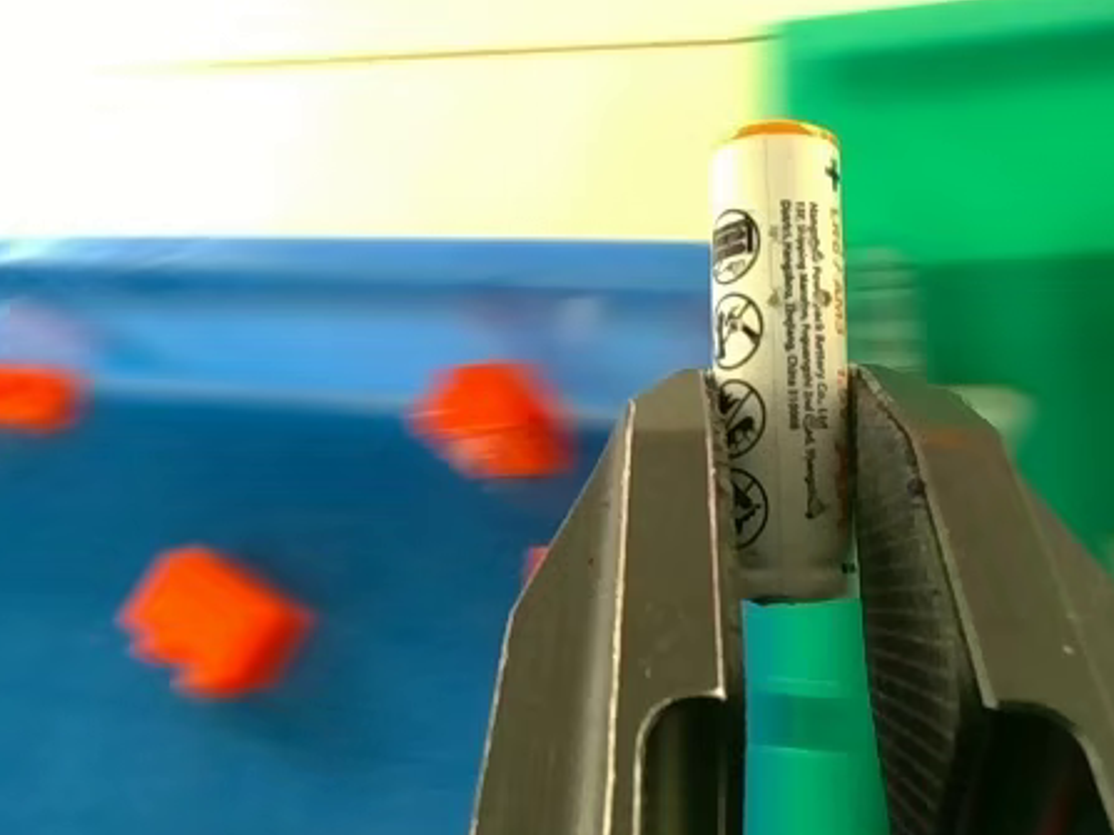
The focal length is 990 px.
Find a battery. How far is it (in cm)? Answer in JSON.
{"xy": [778, 355], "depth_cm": 9.4}
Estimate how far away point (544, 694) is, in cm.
6.0
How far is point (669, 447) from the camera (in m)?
0.076
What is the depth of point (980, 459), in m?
0.073
